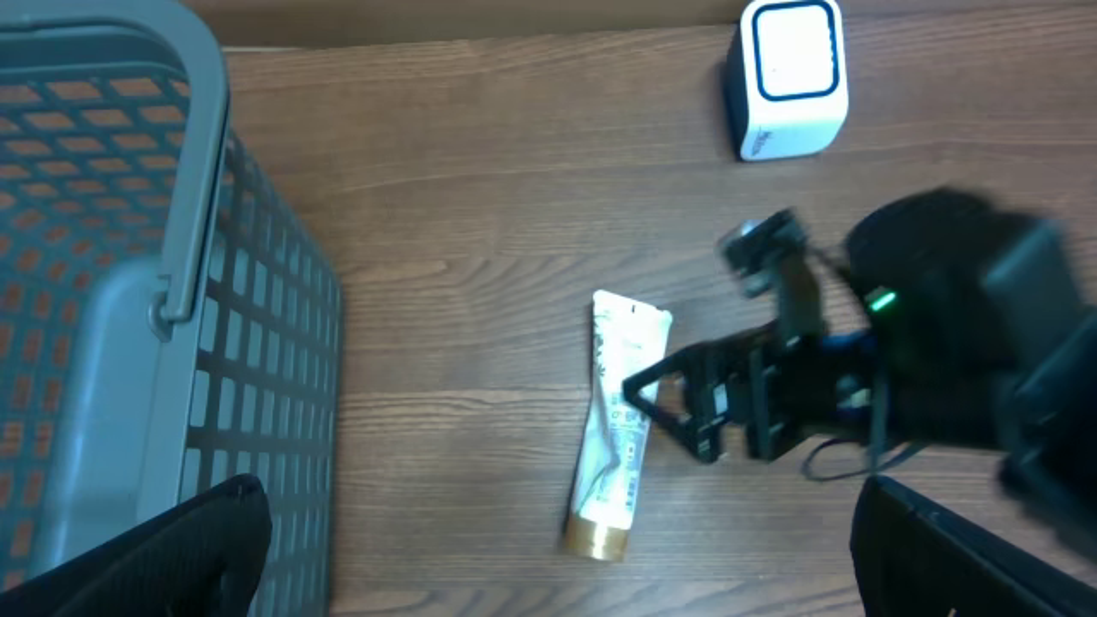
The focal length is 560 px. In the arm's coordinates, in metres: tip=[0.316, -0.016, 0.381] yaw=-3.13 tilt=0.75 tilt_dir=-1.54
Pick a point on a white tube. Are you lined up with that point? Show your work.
White tube: at (629, 323)
Going straight down, the gripper lands at: (556, 484)
Gap right in the picture ~ 0.061 m
Gap up in the picture ~ 0.132 m
Picture right, in the arm's axes = (cos(yaw), sin(yaw)) = (cos(-3.13), sin(-3.13)) = (-1.000, -0.012)
Picture up, in the arm's axes = (-sin(yaw), cos(yaw)) = (0.012, -1.000)
Move = gap right * picture right + gap up * picture up = 0.061 * (-1.000, -0.012) + 0.132 * (0.012, -1.000) = (-0.059, -0.133) m
New position = tip + move = (0.316, -0.016) + (-0.059, -0.133) = (0.257, -0.149) m
Length of the move = sqrt((-0.059)**2 + (-0.133)**2) = 0.145 m
Lined up (within 0.02 m)? 0.145 >= 0.02, so no
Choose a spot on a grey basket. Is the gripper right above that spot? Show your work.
Grey basket: at (173, 299)
Going straight down, the gripper lands at: (556, 484)
Gap right in the picture ~ -0.157 m
Gap up in the picture ~ 0.074 m
Picture right, in the arm's axes = (cos(yaw), sin(yaw)) = (cos(-3.13), sin(-3.13)) = (-1.000, -0.012)
Picture up, in the arm's axes = (-sin(yaw), cos(yaw)) = (0.012, -1.000)
Move = gap right * picture right + gap up * picture up = -0.157 * (-1.000, -0.012) + 0.074 * (0.012, -1.000) = (0.158, -0.072) m
New position = tip + move = (0.316, -0.016) + (0.158, -0.072) = (0.474, -0.088) m
Length of the move = sqrt(0.158**2 + (-0.072)**2) = 0.174 m
Lined up (within 0.02 m)? 0.174 >= 0.02, so no
